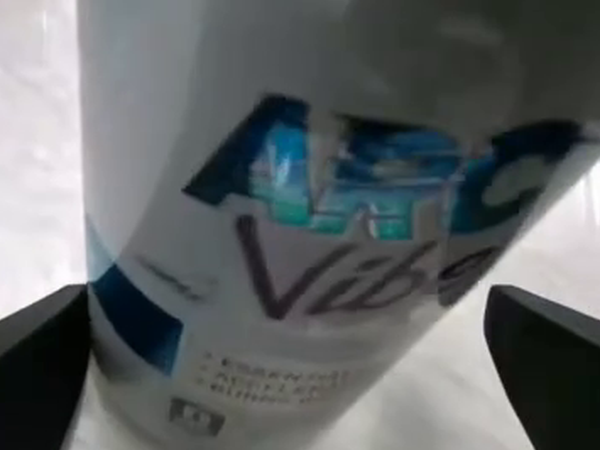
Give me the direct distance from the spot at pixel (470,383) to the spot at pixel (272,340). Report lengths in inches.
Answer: Approximately 3.2 in.
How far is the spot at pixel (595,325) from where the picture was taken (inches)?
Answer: Approximately 3.5 in.
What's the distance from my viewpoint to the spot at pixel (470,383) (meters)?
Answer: Approximately 0.132 m.
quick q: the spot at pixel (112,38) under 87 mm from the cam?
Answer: Yes.
